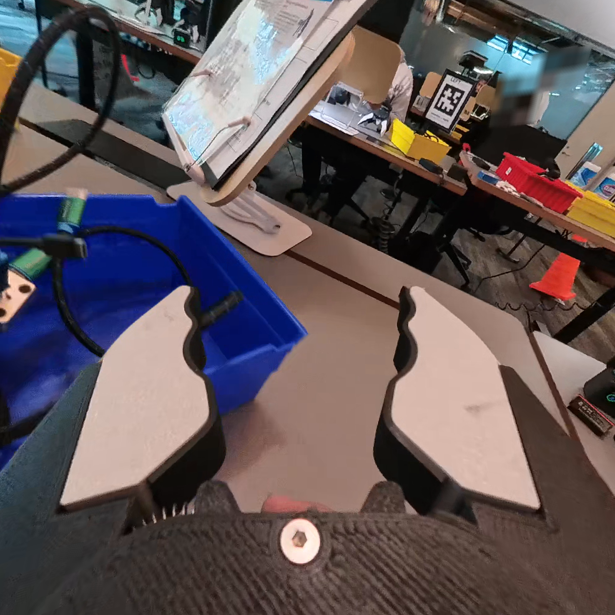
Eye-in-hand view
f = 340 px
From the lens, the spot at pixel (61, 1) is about 156.6 cm away.
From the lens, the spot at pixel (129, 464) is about 6.3 cm away.
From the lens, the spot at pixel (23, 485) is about 6.0 cm away.
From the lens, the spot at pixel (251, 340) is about 31.0 cm away.
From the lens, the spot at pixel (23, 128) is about 53.8 cm away.
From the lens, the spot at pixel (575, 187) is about 177.6 cm away.
